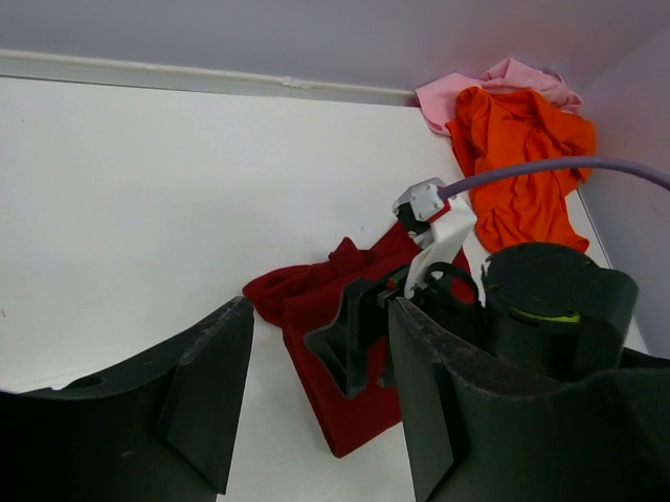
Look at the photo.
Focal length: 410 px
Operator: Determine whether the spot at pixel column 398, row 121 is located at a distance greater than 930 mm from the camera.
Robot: no
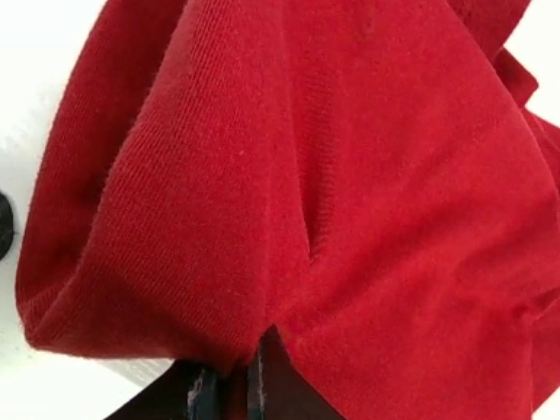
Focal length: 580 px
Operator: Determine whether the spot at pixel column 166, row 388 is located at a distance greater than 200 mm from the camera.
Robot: no
